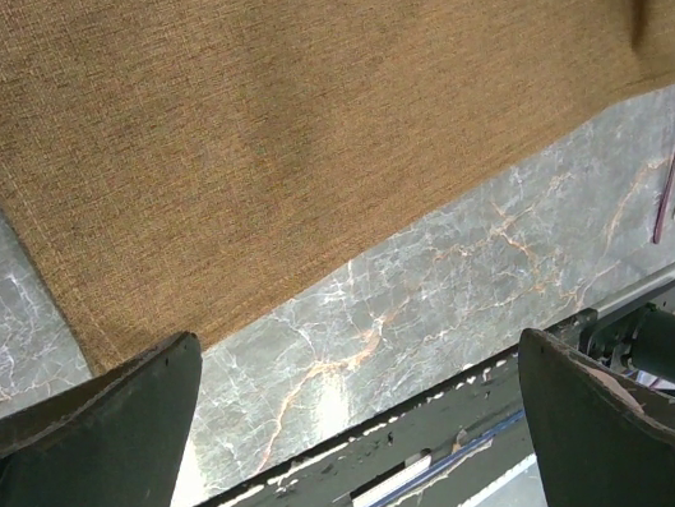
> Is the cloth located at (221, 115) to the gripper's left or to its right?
Left
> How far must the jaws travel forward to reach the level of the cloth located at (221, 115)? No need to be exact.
0.11 m
